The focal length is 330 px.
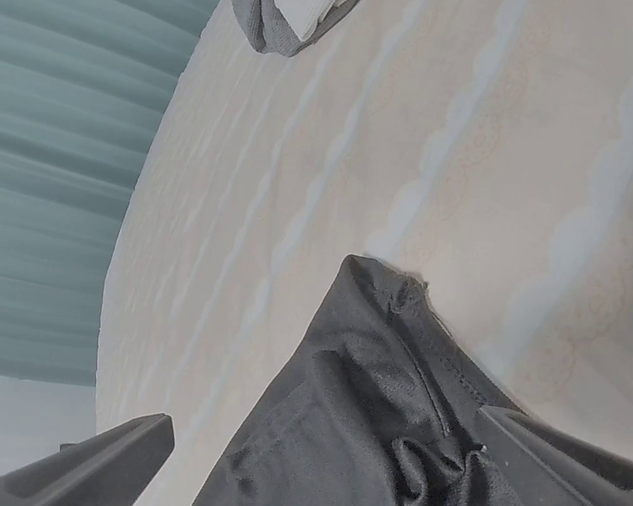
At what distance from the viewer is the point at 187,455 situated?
0.972 feet

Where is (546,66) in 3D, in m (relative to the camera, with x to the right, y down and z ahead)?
(0.100, -0.081, 0.115)

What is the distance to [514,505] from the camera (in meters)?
0.087

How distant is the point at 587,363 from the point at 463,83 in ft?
0.449

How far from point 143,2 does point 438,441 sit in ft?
5.238

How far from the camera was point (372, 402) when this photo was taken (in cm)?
13.7

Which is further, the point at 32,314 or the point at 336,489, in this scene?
the point at 32,314

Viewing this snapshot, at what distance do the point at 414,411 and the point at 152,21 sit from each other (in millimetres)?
1570

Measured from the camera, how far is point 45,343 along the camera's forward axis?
5.723 feet

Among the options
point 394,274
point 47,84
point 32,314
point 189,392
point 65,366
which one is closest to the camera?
point 394,274

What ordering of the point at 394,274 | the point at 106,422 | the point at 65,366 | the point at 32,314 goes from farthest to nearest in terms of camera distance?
the point at 65,366 → the point at 32,314 → the point at 106,422 → the point at 394,274

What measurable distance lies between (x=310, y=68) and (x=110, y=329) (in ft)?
3.231

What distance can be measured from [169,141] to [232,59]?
0.381 m

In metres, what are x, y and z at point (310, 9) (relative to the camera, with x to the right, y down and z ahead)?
(-0.005, -0.209, 0.246)

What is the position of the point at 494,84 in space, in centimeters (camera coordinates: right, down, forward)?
(8.4, -7.9, 13.4)

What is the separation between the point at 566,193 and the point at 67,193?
181.5cm

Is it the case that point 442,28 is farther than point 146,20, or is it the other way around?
point 146,20

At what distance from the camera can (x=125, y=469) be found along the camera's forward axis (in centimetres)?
6.4

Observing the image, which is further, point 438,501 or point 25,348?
point 25,348

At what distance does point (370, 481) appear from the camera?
4.61 inches

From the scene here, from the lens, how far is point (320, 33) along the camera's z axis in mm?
268

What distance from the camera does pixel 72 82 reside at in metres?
1.094

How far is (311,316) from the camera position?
7.81 inches
